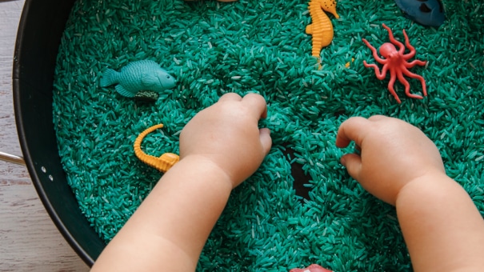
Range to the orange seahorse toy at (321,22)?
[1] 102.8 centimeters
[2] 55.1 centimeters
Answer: 2
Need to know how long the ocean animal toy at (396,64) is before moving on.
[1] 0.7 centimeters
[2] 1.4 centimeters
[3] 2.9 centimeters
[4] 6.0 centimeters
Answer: 4
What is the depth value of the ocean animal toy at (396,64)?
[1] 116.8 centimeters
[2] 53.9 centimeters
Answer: 2
